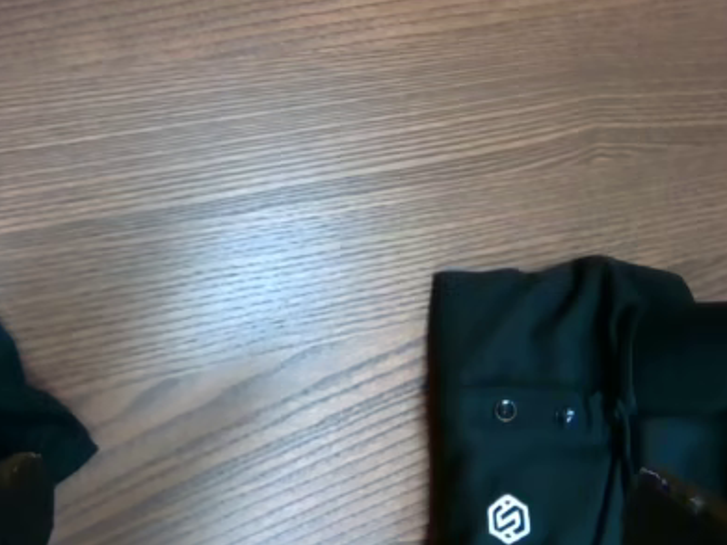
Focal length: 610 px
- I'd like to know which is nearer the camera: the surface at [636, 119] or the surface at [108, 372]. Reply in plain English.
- The surface at [108, 372] is the nearer one.
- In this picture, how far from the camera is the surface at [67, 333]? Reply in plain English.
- I'd say 308 mm.
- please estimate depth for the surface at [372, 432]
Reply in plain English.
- The surface at [372, 432] sits about 351 mm away.
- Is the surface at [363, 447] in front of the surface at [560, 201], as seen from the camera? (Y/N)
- Y
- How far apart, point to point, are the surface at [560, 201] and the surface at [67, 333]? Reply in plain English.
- The distance is about 310 mm.
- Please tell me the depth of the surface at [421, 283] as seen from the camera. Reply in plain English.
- Maybe 370 mm.
